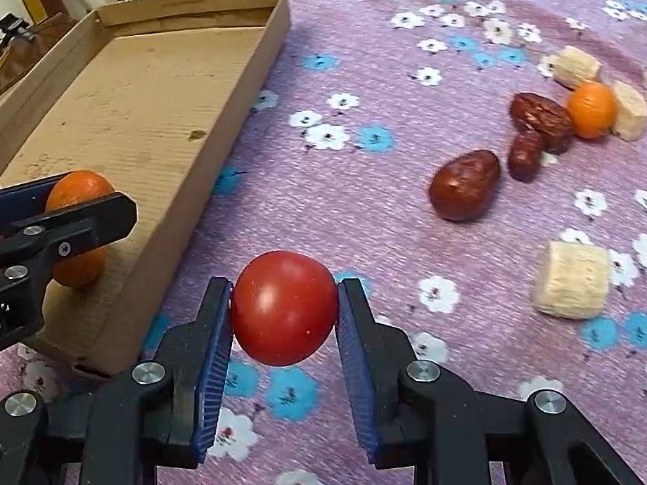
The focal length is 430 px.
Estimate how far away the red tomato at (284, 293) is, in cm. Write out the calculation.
True size ≈ 3.1 cm
Edges: (284, 251), (284, 365)
Size in pixels = 365 − 251 = 114 px
Depth = focal length × true size / size in pixels = 430 × 3.1 / 114 = 11.7 cm
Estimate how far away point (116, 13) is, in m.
0.38
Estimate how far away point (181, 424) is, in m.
0.07
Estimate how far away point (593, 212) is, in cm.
19.2
